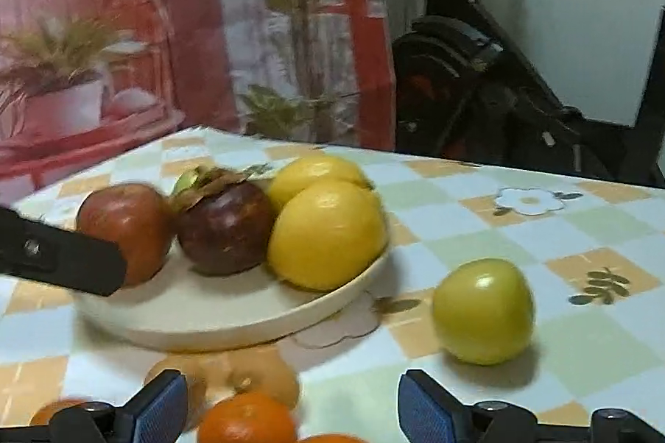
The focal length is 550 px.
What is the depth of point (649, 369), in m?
0.203
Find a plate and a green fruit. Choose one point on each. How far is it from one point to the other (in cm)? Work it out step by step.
Plate: at (184, 310), depth: about 29.2 cm
Green fruit: at (483, 310), depth: about 21.0 cm
Gap across the image: about 13.4 cm
Depth gap = 29.2 - 21.0 = 8.2 cm
Distance = sqrt(gap across the image^2 + depth gap^2) = sqrt(13.4^2 + 8.2^2) = 15.7 cm
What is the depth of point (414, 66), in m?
1.228
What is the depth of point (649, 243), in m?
0.301
